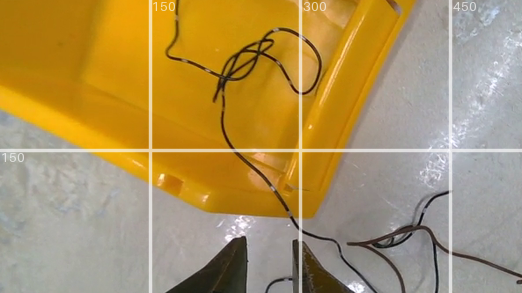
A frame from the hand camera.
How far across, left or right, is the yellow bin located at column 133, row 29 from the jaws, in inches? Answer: Left: 3.2 inches
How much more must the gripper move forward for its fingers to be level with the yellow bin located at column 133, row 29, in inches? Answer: About 4.9 inches
